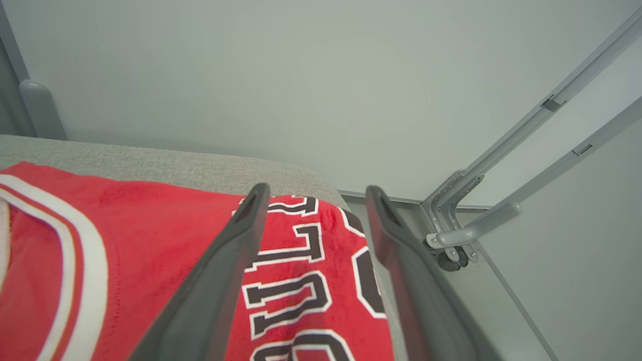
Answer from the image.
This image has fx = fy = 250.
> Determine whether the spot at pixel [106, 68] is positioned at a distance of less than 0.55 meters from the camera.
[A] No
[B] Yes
[B] Yes
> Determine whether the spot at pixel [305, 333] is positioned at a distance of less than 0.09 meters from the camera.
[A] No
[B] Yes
[A] No
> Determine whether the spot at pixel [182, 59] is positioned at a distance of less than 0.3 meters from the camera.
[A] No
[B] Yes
[A] No
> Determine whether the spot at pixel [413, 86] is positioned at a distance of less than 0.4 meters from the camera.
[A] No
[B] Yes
[A] No
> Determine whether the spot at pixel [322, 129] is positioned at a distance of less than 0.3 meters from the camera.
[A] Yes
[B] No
[B] No
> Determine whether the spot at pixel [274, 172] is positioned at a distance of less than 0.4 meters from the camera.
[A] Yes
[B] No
[A] Yes
